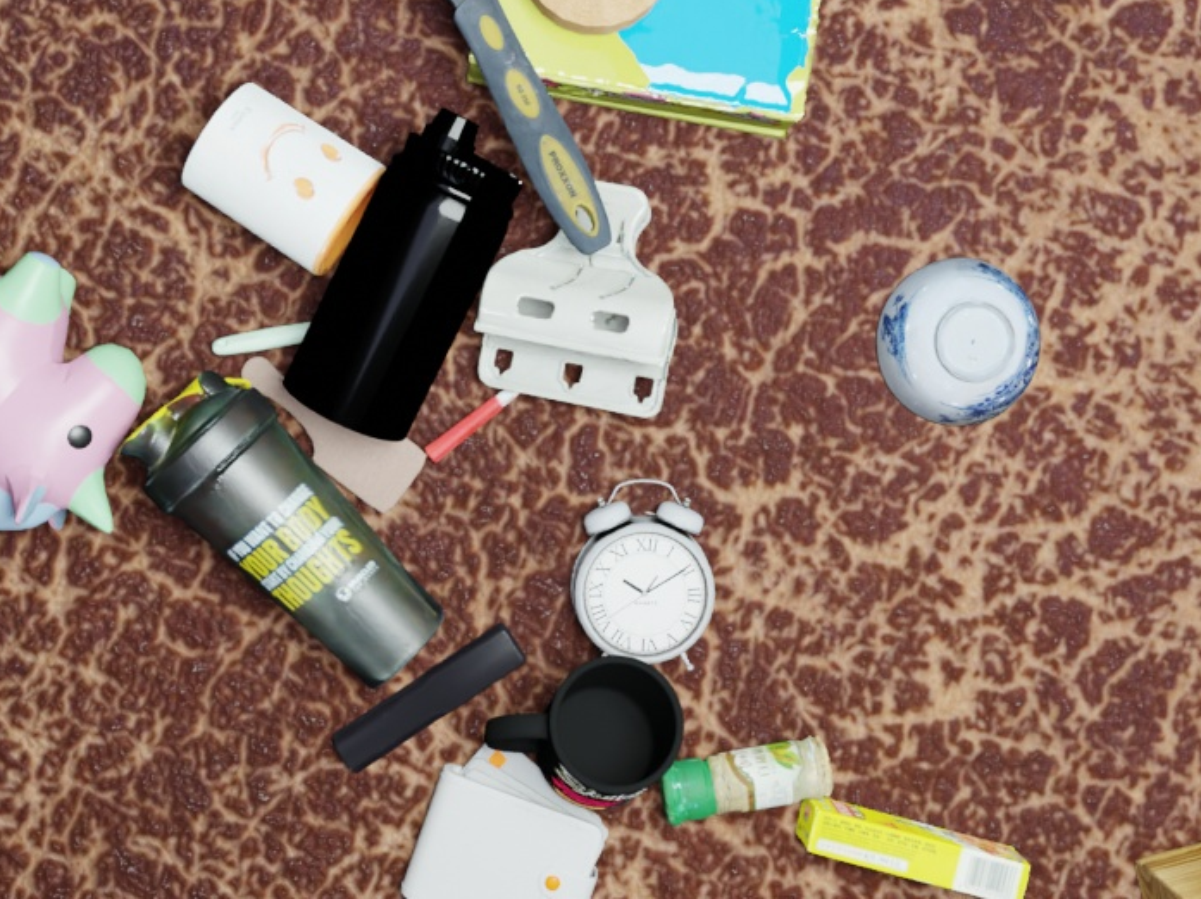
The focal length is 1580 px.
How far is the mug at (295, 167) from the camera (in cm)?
101.1
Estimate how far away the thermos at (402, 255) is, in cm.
98.9
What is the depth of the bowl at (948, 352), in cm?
104.9
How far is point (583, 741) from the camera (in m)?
0.95
